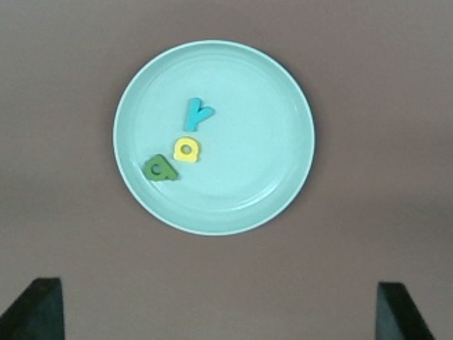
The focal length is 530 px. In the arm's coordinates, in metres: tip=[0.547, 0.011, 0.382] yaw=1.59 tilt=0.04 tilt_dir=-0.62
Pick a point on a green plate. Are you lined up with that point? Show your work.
Green plate: pixel (256, 139)
Spot straight below the gripper: (253, 104)
Gap right in the picture ≈ 0.002 m
Gap up in the picture ≈ -0.036 m
Picture right, in the arm's axes = (cos(yaw), sin(yaw)) = (cos(1.59), sin(1.59)) = (-0.019, 1.000)
Picture up, in the arm's axes = (-sin(yaw), cos(yaw)) = (-1.000, -0.019)
Move = gap right × picture right + gap up × picture up = 0.002 × (-0.019, 1.000) + (-0.036) × (-1.000, -0.019) = (0.036, 0.003) m
Target = tip + move = (0.547, 0.011) + (0.036, 0.003) = (0.583, 0.014) m
Length of the move = √(0.036² + 0.003²) = 0.036 m
Lined up (within 0.02 m)? 0.036 ≥ 0.02, so no
